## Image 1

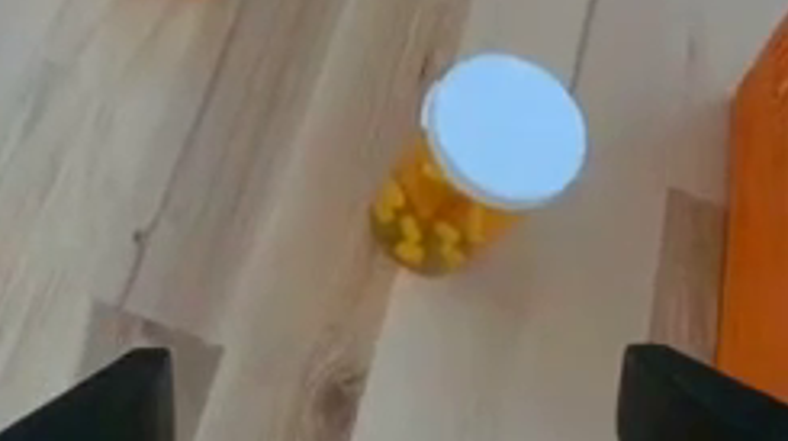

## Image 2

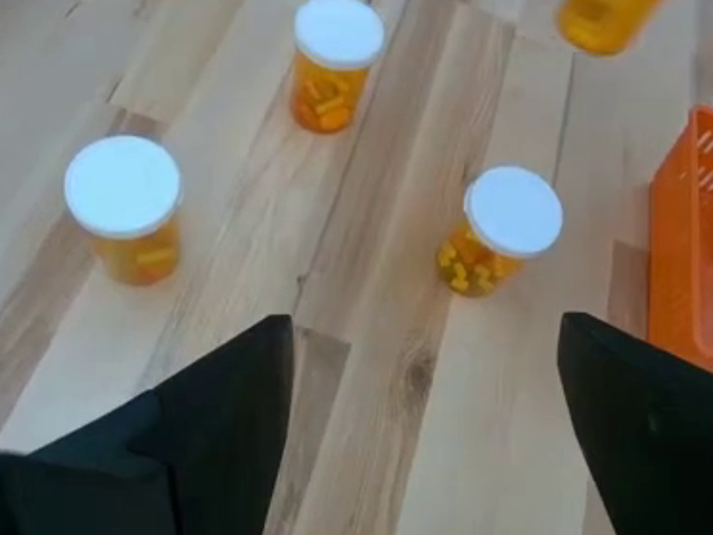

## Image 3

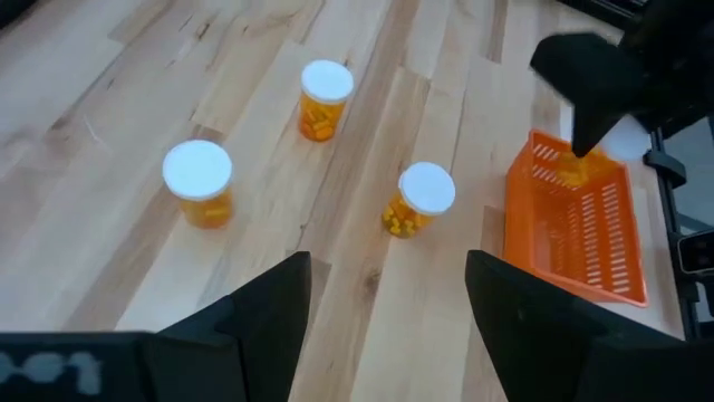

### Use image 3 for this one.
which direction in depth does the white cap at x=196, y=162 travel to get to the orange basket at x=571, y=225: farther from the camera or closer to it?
farther

